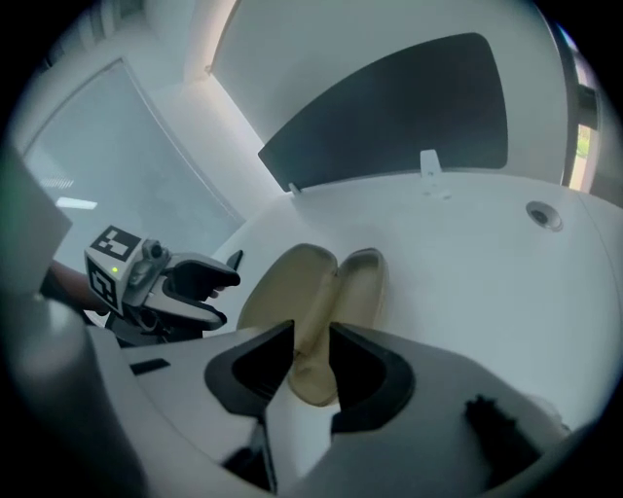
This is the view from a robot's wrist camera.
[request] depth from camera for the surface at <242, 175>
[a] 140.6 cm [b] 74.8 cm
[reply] b
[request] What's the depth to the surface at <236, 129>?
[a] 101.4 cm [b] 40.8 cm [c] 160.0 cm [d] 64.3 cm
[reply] d
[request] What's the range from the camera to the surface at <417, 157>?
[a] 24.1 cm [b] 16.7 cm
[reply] a
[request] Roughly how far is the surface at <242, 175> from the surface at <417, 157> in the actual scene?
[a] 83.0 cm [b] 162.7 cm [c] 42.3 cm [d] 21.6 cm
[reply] a
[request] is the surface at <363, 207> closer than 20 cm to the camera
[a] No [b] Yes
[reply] a
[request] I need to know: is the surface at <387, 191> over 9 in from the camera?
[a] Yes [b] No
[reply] a
